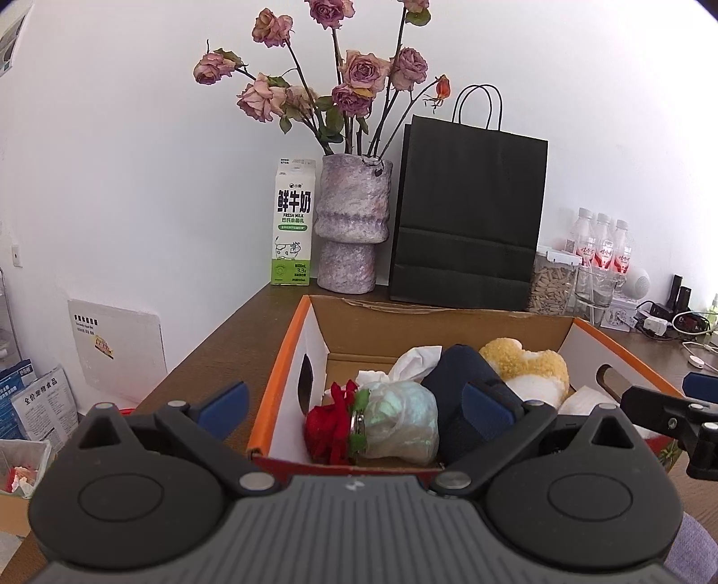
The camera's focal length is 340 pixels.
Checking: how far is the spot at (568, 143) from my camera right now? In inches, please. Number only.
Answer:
22.1
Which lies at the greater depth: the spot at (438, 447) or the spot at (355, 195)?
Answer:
spot at (355, 195)
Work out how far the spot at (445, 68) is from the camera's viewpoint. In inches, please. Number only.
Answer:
21.4
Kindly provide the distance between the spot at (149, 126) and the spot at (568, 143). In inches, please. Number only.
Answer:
38.3
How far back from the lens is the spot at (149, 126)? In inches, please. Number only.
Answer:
24.5
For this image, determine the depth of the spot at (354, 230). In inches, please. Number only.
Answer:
21.6
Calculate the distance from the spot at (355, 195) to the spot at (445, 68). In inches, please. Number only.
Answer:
13.8
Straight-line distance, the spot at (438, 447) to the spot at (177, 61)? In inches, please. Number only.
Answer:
35.6
